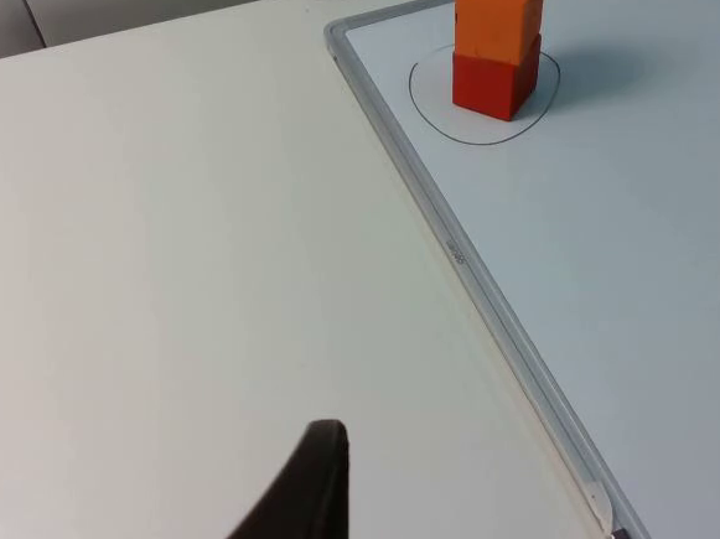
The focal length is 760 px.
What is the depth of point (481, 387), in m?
0.437
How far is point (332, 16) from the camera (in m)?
0.704
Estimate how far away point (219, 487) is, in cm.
40.4
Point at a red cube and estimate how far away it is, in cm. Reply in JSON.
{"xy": [492, 87], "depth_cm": 56.7}
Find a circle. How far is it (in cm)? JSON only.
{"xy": [461, 124], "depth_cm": 58.5}
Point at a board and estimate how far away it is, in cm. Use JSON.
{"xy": [607, 234], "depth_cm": 50.3}
